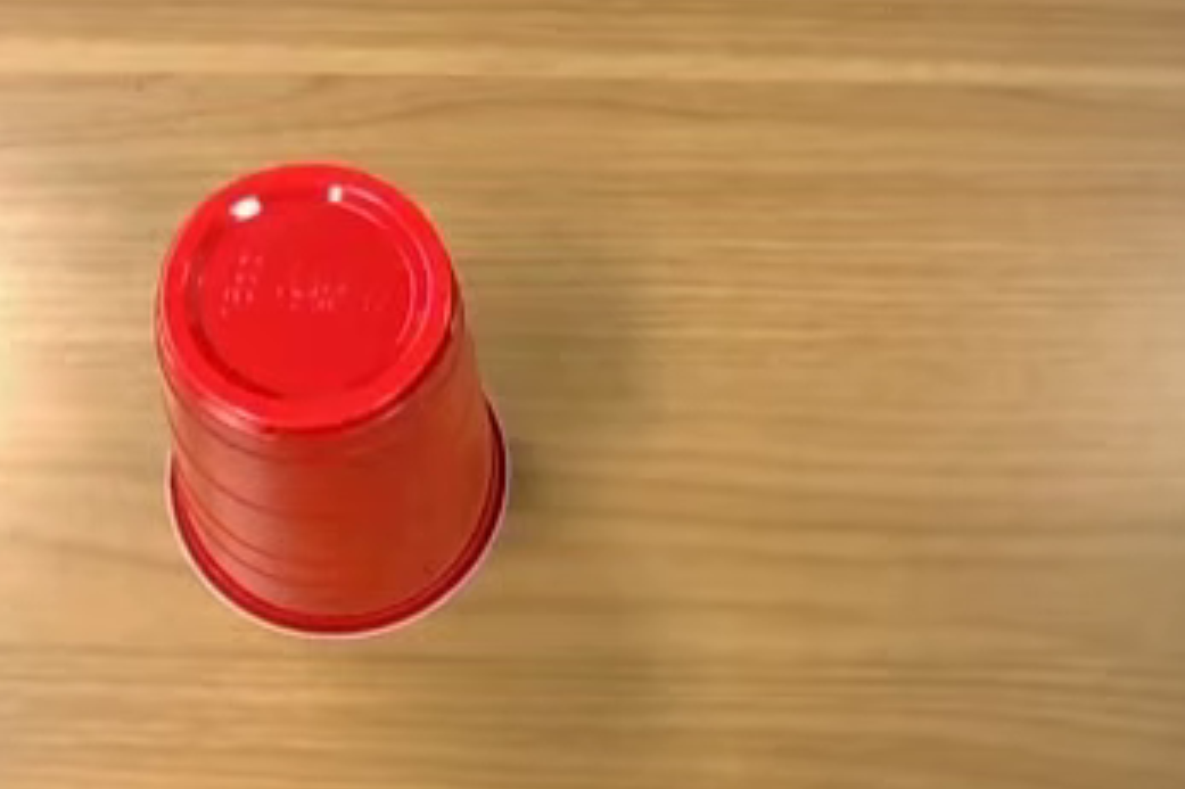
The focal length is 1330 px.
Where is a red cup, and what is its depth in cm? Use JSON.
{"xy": [332, 425], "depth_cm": 26.7}
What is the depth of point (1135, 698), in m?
0.360
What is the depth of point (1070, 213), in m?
0.413
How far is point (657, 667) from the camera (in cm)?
36.3
